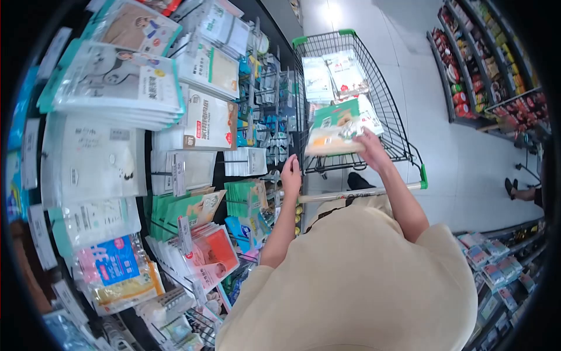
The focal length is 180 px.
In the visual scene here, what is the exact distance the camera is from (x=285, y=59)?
3.623 ft

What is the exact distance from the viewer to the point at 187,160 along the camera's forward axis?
581 millimetres

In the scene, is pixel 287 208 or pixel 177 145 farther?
pixel 287 208

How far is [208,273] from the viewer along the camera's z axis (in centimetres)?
57.2

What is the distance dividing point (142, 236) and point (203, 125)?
1.716 feet

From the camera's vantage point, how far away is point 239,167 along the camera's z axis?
2.596 ft

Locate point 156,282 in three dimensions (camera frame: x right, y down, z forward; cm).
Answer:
(-42.9, 35.2, 42.9)

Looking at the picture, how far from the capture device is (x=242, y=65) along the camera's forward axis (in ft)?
2.43

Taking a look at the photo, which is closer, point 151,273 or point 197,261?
point 151,273

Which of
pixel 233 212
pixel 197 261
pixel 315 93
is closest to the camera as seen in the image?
pixel 197 261

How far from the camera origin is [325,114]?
0.63 m

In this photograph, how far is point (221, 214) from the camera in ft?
2.62

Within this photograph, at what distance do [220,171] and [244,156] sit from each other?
0.435 feet

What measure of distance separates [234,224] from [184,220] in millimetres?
451

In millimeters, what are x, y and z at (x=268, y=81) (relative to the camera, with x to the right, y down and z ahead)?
(-87, -632, 1024)

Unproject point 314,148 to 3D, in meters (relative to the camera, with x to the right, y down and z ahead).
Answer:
(0.097, -0.092, 0.517)

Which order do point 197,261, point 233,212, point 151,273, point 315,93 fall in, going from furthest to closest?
1. point 315,93
2. point 233,212
3. point 197,261
4. point 151,273

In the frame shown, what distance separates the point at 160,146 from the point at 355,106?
0.66 metres

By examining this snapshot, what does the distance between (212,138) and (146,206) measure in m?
0.38

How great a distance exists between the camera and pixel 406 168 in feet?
4.12

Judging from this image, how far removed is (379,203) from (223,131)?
583mm

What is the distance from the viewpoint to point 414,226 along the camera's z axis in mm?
347

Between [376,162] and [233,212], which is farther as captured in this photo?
[233,212]
